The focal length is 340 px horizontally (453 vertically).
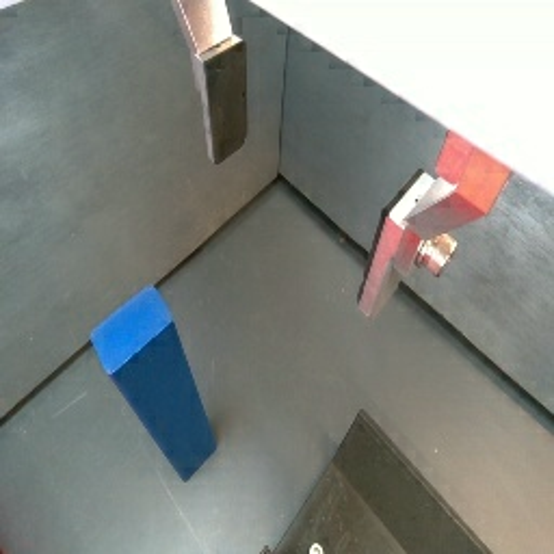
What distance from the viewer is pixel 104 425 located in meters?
0.282

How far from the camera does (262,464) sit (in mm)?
268

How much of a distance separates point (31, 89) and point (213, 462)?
0.275 meters

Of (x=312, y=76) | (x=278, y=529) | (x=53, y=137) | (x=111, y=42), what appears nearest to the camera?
(x=278, y=529)

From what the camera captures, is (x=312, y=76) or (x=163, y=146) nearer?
(x=163, y=146)

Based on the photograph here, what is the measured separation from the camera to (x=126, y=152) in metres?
0.318

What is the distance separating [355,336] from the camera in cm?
31.8

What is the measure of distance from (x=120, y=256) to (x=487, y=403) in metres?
0.344

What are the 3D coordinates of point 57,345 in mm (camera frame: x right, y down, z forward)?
(-187, 43, 295)

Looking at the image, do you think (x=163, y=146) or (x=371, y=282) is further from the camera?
(x=163, y=146)

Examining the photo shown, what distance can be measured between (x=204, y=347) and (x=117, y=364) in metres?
0.173

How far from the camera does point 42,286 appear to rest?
0.945 ft

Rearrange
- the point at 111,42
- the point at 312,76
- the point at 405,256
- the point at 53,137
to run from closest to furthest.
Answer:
the point at 405,256 → the point at 53,137 → the point at 111,42 → the point at 312,76

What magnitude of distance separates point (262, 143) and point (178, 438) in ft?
0.887

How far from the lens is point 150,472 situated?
26.5 cm

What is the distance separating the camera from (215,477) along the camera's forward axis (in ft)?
0.865

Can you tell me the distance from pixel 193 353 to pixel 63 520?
0.133m

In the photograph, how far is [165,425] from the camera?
0.194 meters

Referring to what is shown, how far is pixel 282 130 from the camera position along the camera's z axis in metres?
0.406

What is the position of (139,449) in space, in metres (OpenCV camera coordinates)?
(-0.106, 0.104, 0.274)

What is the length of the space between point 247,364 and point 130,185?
16.9 centimetres

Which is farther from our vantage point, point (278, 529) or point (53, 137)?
point (53, 137)

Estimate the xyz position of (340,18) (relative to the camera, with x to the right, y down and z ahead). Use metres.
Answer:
(0.016, -0.043, 0.074)
